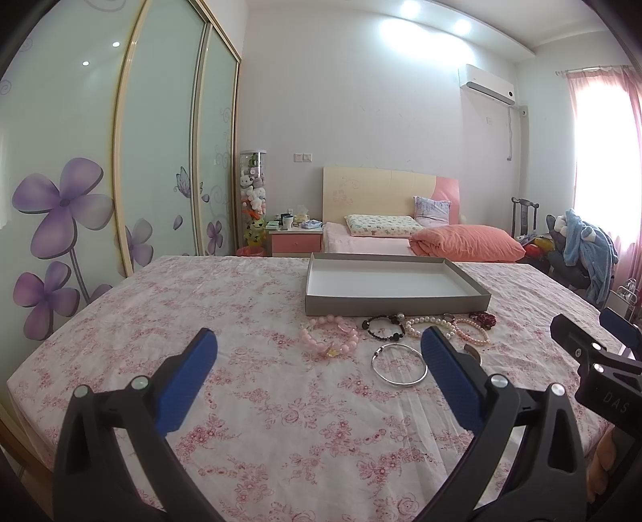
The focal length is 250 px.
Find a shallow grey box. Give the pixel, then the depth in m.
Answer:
(395, 301), 0.354 m

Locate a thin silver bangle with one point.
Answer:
(400, 364)

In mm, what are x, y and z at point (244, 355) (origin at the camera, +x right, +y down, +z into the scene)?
(-92, 113, 274)

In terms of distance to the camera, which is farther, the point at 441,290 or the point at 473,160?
the point at 473,160

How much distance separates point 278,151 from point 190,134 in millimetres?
1034

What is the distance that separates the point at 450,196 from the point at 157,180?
2603 mm

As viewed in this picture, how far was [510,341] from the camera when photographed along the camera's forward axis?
280 millimetres

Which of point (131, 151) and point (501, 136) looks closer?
point (131, 151)

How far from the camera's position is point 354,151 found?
7.354 feet

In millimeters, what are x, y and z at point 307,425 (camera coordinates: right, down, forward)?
(-11, 148, 187)

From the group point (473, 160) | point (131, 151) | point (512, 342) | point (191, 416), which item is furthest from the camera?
point (473, 160)

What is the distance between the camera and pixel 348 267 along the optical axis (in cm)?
54.6

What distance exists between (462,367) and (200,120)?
6.037ft

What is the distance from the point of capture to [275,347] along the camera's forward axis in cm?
29.3

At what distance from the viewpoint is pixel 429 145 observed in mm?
2221

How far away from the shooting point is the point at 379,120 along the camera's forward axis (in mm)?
2136

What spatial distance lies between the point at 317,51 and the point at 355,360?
109.59 inches

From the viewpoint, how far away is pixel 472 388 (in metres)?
0.06

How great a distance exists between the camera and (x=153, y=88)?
0.79 meters
